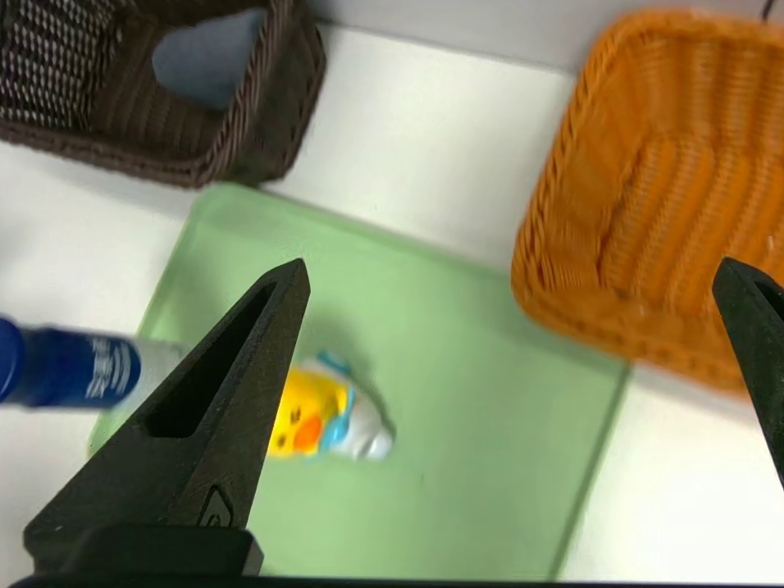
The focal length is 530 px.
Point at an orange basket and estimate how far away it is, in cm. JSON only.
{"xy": [767, 144], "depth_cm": 34.7}
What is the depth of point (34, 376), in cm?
26.3
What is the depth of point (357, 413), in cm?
34.4
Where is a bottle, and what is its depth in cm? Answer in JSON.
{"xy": [23, 366], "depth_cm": 25.7}
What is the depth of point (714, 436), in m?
0.336
